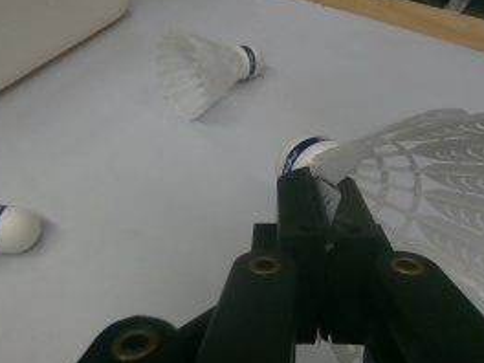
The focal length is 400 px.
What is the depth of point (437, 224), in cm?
15.3
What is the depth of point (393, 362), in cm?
6.6
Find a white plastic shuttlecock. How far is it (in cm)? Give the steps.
Pixel: (200, 66)
Endpoints: (181, 30), (224, 91)
Size in the image = sqrt((224 - 181)^2 + (91 - 30)^2) = 75 px
True size ≈ 5.3 cm
Depth = focal length * true size / size in the image = 400 * 5.3 / 75 = 28.3 cm
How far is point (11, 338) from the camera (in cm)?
19.8
